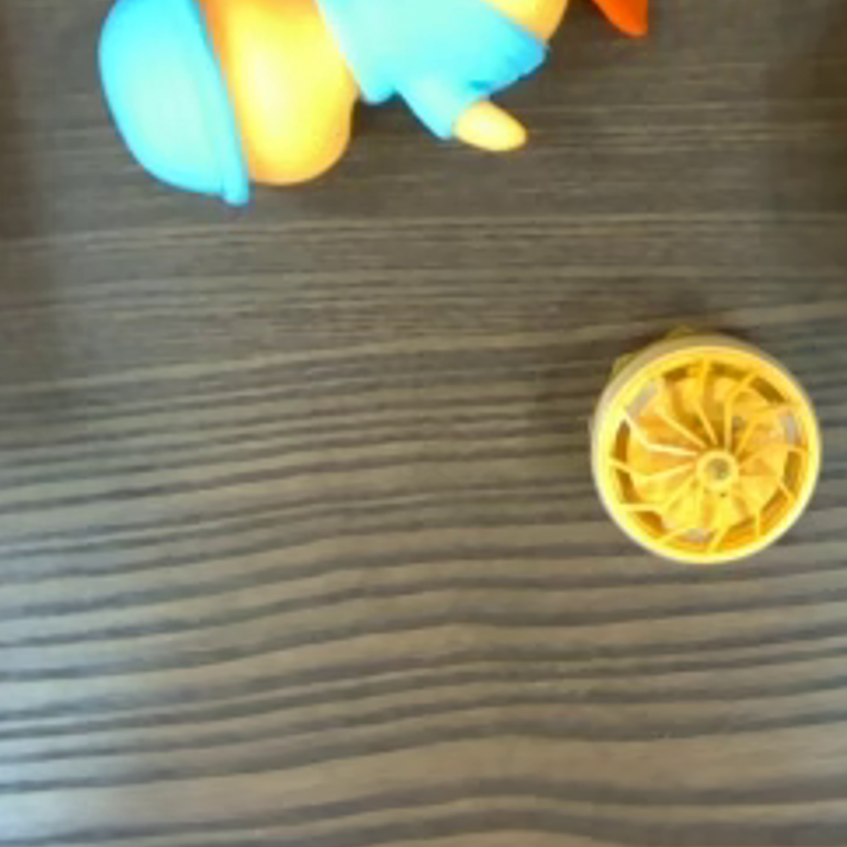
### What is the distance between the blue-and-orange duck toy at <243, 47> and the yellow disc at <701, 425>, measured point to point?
about 5 inches

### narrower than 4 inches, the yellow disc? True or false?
true

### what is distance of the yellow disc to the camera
about 10 inches

